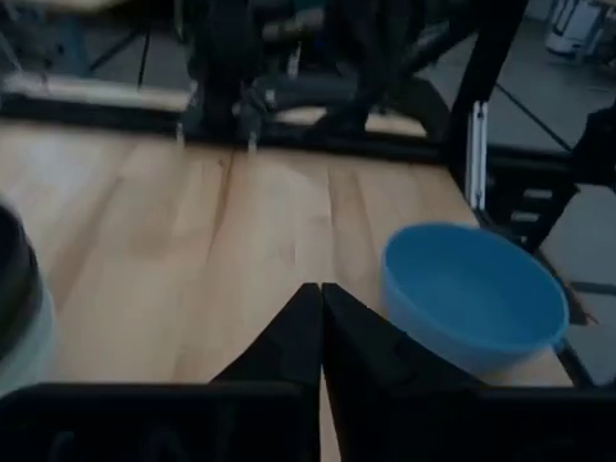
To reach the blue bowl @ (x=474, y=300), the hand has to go right.
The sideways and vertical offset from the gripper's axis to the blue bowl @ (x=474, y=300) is 17.0 cm right and 14.1 cm down.
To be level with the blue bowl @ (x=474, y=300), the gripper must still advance 26.0 cm.
